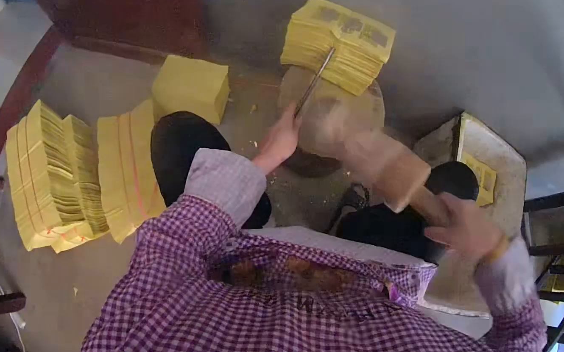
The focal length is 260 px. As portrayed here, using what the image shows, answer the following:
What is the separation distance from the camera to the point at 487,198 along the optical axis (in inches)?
29.55

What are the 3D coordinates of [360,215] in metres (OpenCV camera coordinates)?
(0.225, 0.116, 0.725)

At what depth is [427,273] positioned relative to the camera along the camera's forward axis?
1.427 ft

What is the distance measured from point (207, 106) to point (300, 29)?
0.37m

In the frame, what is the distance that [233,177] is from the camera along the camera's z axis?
0.38m

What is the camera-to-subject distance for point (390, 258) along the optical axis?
1.402 ft

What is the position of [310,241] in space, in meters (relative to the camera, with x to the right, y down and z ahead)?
(0.049, 0.112, 0.433)

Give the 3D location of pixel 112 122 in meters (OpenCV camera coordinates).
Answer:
(-0.550, -0.162, 0.710)

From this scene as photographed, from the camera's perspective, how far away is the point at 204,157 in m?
0.39

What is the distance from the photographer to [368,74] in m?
0.52

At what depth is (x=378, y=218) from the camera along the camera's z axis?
0.71 metres

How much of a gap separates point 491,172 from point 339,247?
76.9 centimetres

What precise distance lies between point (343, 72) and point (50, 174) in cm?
84.7

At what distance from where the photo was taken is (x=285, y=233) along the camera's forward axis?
0.44 m

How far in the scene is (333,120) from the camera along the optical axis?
0.39 meters

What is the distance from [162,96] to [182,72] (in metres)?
0.10

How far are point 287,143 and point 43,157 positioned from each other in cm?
70.4

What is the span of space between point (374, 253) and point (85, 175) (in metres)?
0.90
